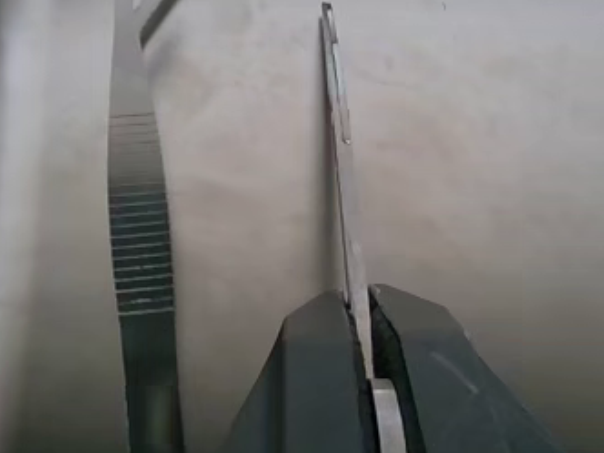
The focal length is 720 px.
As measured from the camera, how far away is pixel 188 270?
11.2 centimetres

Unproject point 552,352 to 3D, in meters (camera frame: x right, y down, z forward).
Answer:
(0.038, 0.019, 0.109)

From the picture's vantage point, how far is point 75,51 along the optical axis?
0.444ft

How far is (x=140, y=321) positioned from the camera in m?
0.107

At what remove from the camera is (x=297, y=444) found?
6.4 cm

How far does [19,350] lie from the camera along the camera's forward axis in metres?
0.107

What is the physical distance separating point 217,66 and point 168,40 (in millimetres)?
11

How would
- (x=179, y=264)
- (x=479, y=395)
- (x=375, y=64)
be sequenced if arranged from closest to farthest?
(x=479, y=395) < (x=179, y=264) < (x=375, y=64)

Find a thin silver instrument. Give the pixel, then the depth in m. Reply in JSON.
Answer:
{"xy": [339, 151], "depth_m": 0.118}

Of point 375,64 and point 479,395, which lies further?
point 375,64

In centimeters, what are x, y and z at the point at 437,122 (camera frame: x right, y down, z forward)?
(2.4, -1.8, 12.8)

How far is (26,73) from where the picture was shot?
0.134 meters

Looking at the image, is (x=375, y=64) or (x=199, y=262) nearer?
(x=199, y=262)

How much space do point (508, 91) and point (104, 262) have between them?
0.079 m

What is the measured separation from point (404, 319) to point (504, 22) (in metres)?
0.083

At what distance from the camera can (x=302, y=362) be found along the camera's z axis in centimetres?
7.4

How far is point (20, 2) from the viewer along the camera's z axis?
0.138 metres

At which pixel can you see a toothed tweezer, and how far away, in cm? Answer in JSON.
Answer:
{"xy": [140, 352], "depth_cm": 10.4}
